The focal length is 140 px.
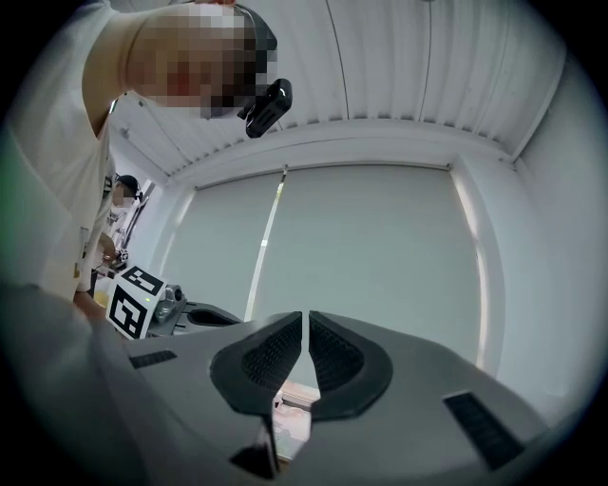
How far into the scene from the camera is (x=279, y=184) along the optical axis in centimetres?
155.2

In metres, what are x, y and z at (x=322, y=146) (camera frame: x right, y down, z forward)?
(0.188, -1.001, 1.355)

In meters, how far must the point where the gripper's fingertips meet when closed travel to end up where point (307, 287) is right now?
0.97

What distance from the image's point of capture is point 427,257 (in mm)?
855

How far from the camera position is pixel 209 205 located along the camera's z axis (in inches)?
72.84

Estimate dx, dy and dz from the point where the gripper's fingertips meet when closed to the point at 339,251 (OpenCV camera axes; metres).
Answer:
(0.272, 0.022, 0.965)

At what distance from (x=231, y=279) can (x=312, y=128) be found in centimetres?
174.9

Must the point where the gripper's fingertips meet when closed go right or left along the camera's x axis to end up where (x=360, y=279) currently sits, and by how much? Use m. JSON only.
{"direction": "right", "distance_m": 0.396}

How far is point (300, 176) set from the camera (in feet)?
4.97

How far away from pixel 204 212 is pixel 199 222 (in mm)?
174

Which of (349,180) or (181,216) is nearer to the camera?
(349,180)

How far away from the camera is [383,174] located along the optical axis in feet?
4.03

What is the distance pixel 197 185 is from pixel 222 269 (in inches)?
75.61

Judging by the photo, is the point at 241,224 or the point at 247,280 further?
the point at 241,224

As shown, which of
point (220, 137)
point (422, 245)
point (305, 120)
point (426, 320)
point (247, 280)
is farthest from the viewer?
point (220, 137)

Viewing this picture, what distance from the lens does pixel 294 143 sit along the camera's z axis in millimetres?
1412

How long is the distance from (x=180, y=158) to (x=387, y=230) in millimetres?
3362

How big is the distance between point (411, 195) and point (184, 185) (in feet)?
10.78

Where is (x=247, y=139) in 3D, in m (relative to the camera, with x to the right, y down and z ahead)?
(-0.770, -1.376, 1.621)

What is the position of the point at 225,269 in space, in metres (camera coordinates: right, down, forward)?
(-0.787, 0.278, 1.312)

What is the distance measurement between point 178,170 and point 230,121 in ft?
6.37

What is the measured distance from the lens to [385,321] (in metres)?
0.80

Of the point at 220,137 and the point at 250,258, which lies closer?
the point at 250,258

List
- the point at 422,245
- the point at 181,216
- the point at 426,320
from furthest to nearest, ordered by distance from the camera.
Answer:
1. the point at 181,216
2. the point at 422,245
3. the point at 426,320

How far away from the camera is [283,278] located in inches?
43.83

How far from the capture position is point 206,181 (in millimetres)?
2063

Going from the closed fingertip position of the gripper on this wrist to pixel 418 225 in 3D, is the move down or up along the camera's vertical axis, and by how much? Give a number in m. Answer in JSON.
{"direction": "up", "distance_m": 0.177}
